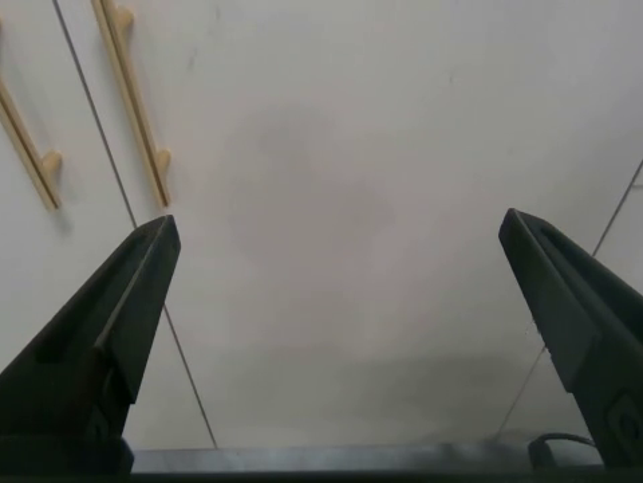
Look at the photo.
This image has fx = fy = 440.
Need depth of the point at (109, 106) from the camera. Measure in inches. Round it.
11 in
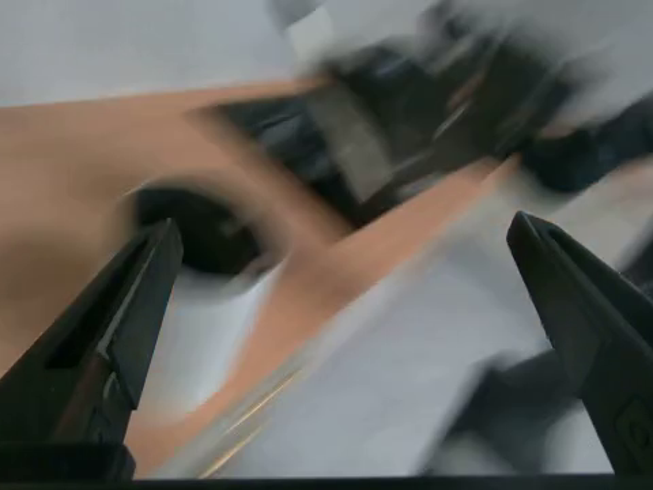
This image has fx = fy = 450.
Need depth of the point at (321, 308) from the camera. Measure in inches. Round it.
26 in
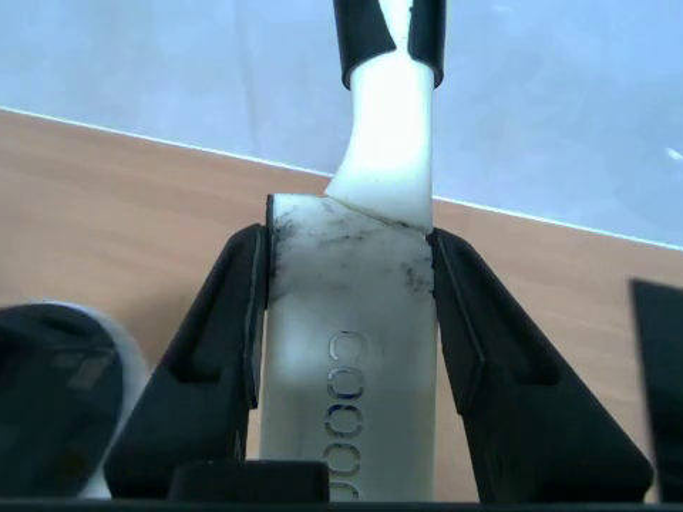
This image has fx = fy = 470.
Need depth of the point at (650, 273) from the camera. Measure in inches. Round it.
23 in
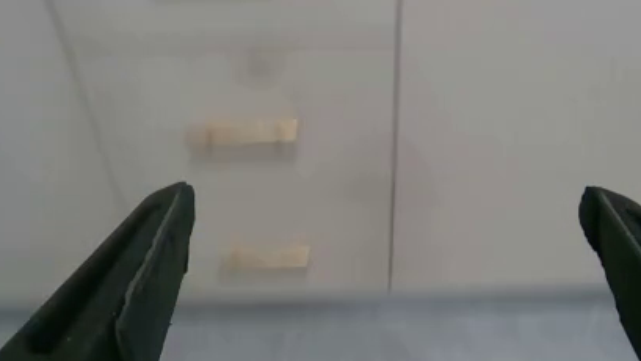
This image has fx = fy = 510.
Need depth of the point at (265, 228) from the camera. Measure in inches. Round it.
33 in
